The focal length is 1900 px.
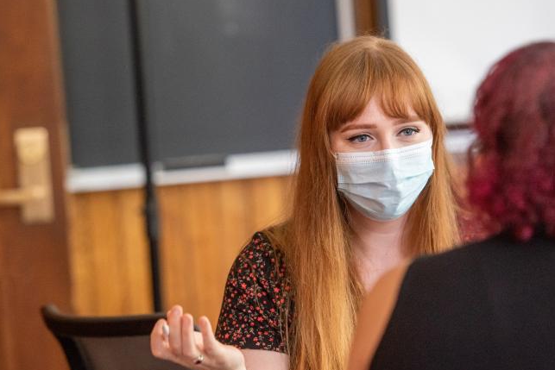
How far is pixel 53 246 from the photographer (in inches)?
187

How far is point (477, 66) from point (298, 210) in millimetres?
2928

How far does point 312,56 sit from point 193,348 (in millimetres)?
3780

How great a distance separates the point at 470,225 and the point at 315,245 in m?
0.28

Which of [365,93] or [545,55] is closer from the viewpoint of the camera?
[545,55]

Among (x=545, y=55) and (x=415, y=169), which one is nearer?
(x=545, y=55)

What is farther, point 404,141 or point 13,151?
point 13,151

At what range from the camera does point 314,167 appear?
10.3ft

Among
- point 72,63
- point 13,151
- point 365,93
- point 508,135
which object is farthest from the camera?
point 72,63

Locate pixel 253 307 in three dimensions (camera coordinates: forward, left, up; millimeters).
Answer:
(3040, 39, -196)

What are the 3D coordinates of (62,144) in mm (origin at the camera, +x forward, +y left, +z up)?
(4719, 535, 101)

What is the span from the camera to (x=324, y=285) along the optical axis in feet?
9.93

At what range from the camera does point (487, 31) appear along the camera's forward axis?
6.04 m

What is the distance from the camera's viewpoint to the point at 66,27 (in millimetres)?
5760

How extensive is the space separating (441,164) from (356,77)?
267mm

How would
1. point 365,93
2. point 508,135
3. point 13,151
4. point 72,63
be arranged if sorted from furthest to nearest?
point 72,63 > point 13,151 > point 365,93 > point 508,135

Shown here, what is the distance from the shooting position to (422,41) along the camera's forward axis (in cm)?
599

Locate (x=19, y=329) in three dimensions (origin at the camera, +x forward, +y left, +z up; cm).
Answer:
(472, 64, -36)

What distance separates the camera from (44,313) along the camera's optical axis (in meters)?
2.91

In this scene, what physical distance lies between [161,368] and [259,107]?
3165 mm

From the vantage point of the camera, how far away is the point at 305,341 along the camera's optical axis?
9.73ft

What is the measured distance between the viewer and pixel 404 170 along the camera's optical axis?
3048 millimetres

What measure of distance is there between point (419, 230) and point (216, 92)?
9.05 ft
